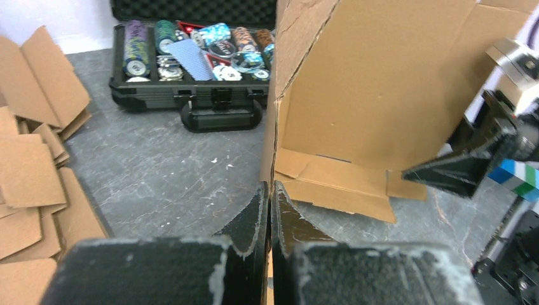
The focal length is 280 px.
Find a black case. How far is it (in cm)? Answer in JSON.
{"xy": [218, 105], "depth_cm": 46.8}
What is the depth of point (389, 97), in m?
0.362
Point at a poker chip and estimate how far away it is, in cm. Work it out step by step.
Pixel: (225, 73)
Endpoints: (213, 73), (239, 73)
Span in the image = 239 - 213 = 26 px
Actual span ~ 4.7 cm
Distance = focal length * actual span / span in the image = 280 * 4.7 / 26 = 50.6 cm
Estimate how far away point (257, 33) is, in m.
0.597
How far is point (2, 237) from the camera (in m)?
0.264
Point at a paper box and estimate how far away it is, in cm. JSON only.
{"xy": [384, 66], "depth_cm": 33.4}
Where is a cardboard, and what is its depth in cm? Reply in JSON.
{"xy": [30, 184], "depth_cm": 28.0}
